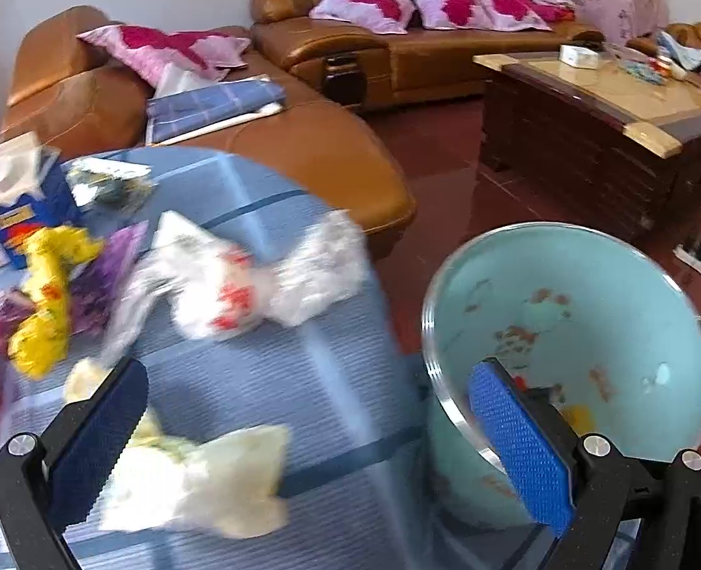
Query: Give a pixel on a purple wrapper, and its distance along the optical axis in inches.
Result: (109, 278), 9.0 in
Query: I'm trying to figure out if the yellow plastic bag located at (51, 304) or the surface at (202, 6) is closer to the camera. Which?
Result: The yellow plastic bag located at (51, 304).
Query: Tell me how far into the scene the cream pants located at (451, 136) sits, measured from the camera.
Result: I don't see the cream pants anywhere in the frame.
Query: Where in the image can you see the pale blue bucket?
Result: (575, 337)
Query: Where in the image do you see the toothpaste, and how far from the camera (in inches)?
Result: This photo doesn't show any toothpaste.
